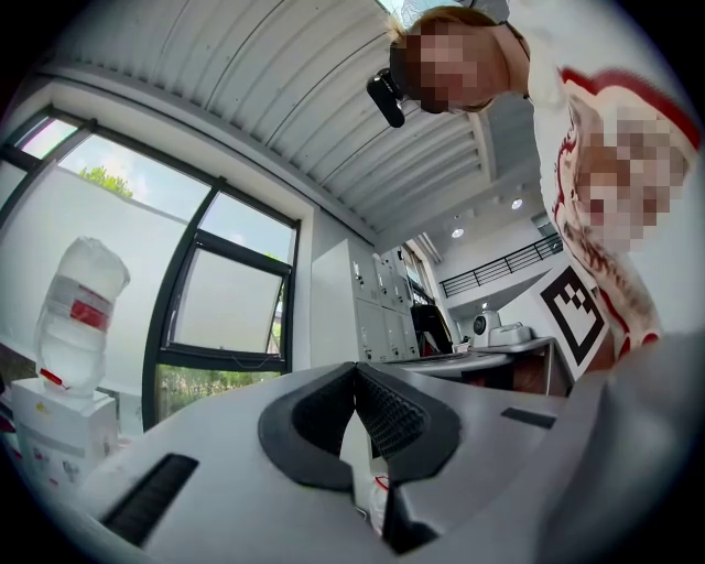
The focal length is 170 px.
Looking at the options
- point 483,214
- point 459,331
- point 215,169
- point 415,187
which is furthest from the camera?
point 459,331

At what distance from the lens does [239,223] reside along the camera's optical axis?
4.543 feet

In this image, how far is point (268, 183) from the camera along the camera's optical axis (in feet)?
4.593

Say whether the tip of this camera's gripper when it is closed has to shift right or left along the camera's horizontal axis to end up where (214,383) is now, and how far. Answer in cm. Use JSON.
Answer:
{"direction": "left", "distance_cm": 93.6}

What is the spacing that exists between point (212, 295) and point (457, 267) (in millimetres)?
8018

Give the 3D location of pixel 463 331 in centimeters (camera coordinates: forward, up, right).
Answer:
(671.2, -236.2, 510.3)

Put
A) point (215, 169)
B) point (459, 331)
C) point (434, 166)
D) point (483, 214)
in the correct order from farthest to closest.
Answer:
point (459, 331) > point (483, 214) > point (434, 166) > point (215, 169)

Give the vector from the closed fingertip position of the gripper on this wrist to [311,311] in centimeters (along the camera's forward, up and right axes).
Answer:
(108.3, -17.5, -32.1)

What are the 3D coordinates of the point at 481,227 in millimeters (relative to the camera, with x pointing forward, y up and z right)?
(5970, 2307, 5587)

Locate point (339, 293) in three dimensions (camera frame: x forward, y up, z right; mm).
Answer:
(1044, -84, -86)

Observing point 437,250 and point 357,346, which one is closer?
point 357,346

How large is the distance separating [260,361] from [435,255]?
25.304 feet

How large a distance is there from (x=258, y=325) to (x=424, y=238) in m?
6.452

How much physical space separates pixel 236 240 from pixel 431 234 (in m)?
7.193

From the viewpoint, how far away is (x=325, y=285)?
1171 mm

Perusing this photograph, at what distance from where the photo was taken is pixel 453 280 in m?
6.795

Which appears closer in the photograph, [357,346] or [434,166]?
[357,346]

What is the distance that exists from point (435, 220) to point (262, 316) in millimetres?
2405

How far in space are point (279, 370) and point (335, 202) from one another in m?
1.924

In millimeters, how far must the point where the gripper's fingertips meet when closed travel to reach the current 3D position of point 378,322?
995

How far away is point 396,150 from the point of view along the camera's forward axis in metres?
1.516

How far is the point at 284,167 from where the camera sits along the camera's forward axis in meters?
1.417

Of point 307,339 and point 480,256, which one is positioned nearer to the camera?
point 307,339

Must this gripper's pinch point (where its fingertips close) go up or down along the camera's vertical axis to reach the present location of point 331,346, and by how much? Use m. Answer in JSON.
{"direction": "down", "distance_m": 0.348}

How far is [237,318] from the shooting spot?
3.754 feet

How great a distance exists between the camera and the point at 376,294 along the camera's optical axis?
117.8 cm

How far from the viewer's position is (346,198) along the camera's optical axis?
2.075 m
